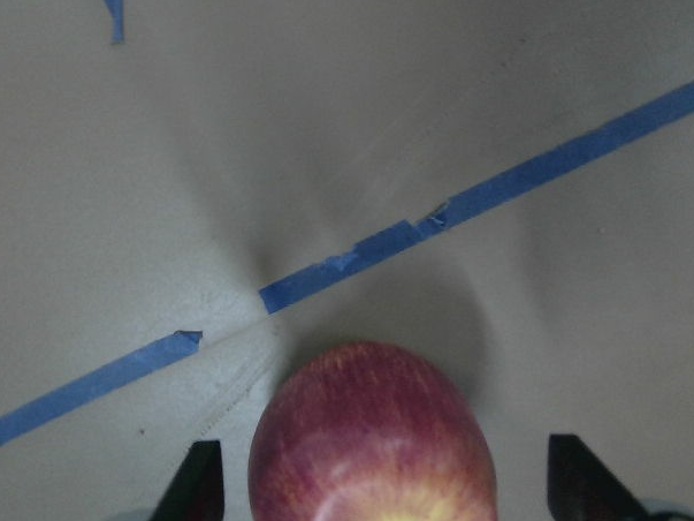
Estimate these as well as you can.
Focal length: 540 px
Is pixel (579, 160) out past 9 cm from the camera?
yes
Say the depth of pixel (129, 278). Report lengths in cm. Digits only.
18.9
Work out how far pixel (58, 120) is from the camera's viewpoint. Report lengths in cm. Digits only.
17.7
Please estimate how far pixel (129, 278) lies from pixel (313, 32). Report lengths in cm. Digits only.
10.5
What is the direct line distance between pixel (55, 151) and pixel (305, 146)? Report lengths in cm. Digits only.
8.4
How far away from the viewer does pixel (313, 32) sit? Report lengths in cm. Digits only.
17.4
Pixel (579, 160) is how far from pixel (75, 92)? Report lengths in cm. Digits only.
17.1
